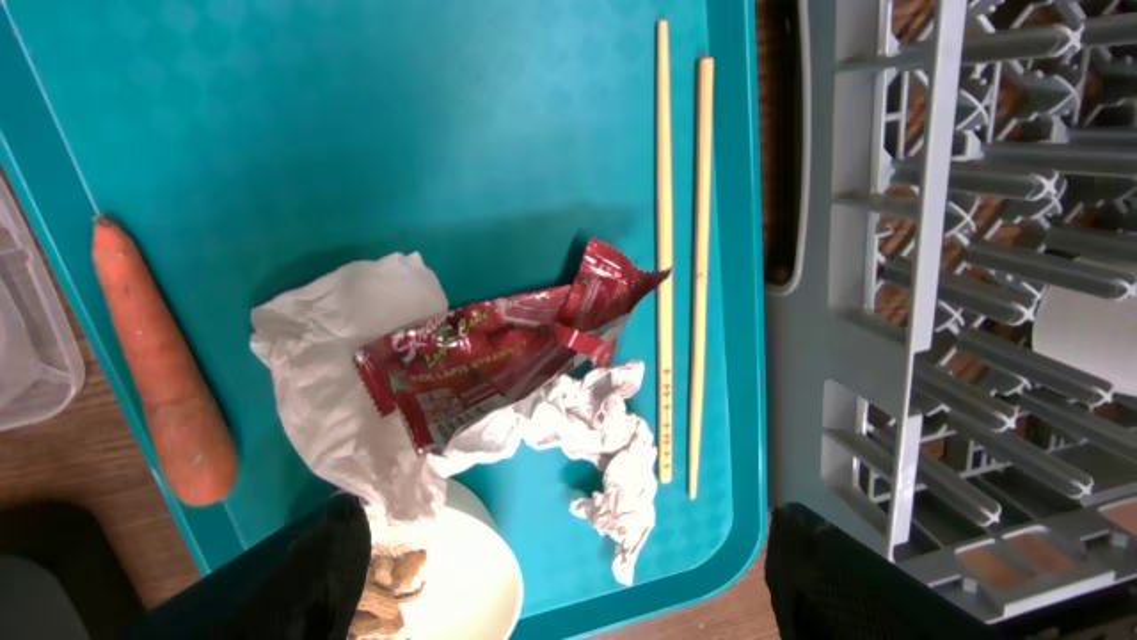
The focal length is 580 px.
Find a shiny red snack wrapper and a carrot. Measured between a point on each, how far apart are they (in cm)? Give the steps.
Shiny red snack wrapper: pixel (455, 367), depth ≈ 25.2 cm
Carrot: pixel (183, 415), depth ≈ 24.4 cm
Gap across the image ≈ 11.7 cm
Depth gap = 25.2 - 24.4 = 0.8 cm
Total distance = √(gap across the image² + depth gap²) = √(11.7² + 0.8²) = 11.7 cm
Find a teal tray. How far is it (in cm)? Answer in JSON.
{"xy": [297, 136], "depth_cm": 24.0}
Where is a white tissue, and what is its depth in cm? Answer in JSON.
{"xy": [381, 294], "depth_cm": 25.6}
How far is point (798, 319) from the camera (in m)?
0.286
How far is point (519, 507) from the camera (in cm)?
32.3
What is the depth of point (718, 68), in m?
0.262
